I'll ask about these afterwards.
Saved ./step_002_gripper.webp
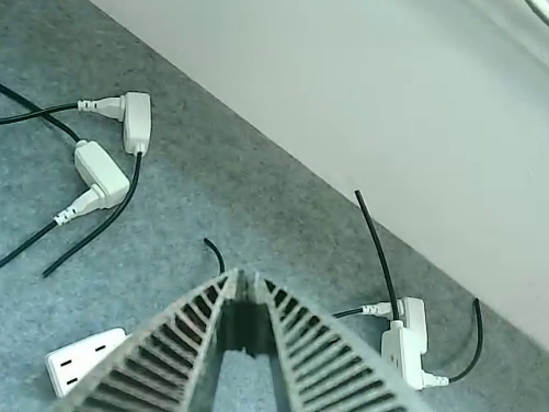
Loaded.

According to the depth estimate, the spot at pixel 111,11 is 0.50 m from the camera.
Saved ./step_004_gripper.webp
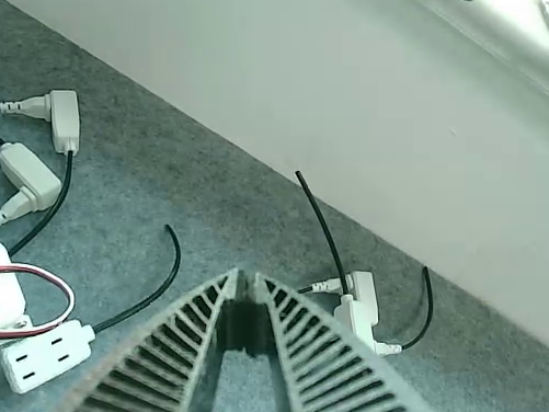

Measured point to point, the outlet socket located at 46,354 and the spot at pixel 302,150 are 0.28 m apart.
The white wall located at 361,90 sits 0.41 m from the camera.
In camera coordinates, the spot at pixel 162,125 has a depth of 0.49 m.
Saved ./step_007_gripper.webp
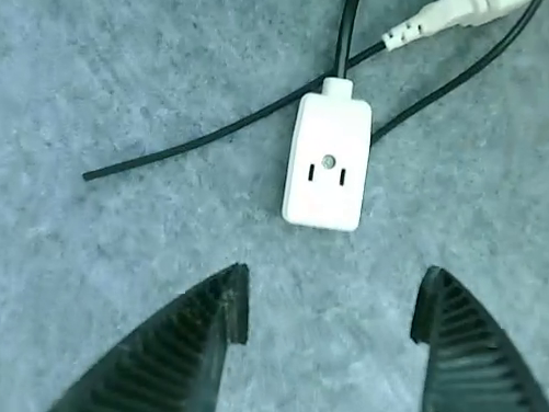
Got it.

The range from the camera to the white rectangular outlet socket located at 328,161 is 0.19 m.
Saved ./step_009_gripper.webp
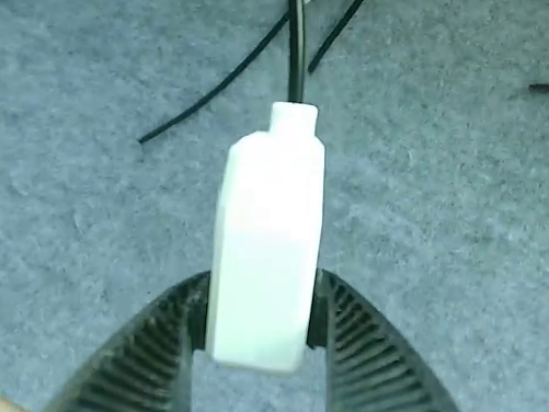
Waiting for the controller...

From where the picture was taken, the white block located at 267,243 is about 0.11 m away.
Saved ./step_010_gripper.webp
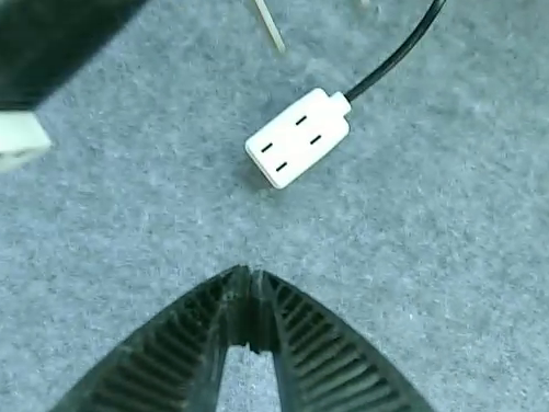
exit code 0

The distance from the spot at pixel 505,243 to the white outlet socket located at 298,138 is 0.13 m.
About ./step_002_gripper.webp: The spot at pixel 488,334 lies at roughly 0.51 m from the camera.
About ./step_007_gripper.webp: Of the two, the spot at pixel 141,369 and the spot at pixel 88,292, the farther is the spot at pixel 88,292.
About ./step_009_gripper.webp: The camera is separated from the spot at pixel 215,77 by 0.30 m.
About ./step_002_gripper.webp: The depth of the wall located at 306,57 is 0.42 m.
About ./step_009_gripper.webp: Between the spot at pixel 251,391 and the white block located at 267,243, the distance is 0.21 m.
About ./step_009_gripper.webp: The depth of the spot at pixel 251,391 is 0.29 m.
